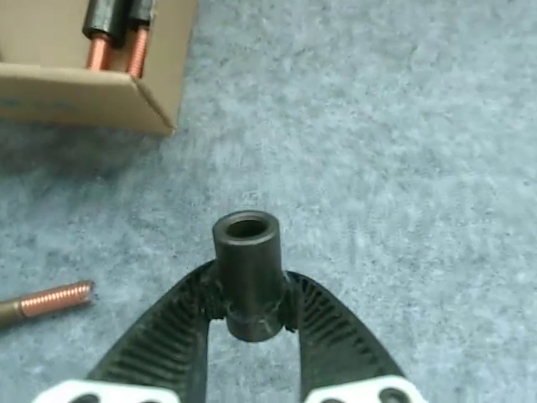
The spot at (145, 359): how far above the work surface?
0.080 meters

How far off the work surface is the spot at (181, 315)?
0.066 meters

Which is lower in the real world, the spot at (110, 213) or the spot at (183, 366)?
the spot at (110, 213)

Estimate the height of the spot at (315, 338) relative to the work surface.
0.071 meters

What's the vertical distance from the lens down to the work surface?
0.168 meters

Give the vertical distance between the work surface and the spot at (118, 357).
0.081 meters

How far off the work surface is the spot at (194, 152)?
0.000 meters

